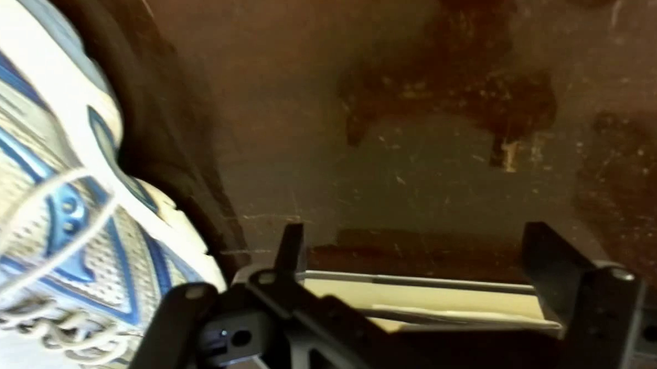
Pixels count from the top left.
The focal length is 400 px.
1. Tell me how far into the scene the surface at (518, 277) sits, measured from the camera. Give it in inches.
8.6 inches
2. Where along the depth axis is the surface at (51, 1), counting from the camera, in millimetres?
199 millimetres
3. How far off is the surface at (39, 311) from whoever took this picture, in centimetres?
20.7 centimetres
